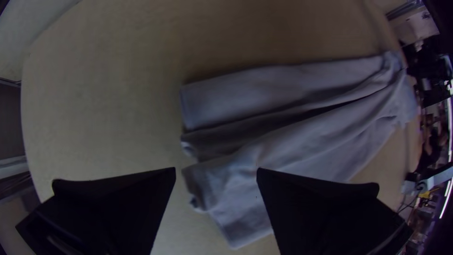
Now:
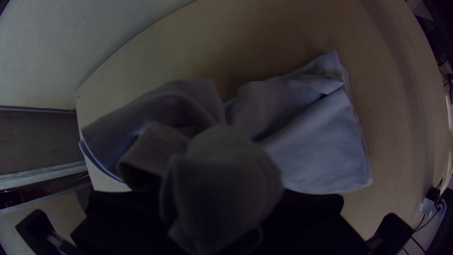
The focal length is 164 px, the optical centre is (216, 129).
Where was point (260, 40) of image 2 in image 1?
[296, 10]
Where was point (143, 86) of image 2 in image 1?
[139, 25]
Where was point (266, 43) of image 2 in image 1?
[302, 15]
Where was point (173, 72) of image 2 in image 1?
[193, 13]
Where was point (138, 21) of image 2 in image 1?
out of view
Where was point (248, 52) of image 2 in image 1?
[287, 16]
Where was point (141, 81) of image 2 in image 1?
[135, 19]
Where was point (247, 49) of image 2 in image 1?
[285, 14]
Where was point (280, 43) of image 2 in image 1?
[313, 19]
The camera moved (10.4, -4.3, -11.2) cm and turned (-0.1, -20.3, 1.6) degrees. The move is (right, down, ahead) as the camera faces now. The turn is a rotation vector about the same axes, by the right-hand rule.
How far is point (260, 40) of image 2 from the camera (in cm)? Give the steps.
Same point in image 1: (296, 10)
Lens distortion: too large to triangulate
Depth by eye ≈ 24.3 cm
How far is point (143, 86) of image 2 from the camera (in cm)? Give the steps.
Same point in image 1: (139, 25)
Lens distortion: too large to triangulate
Depth by eye ≈ 29.3 cm
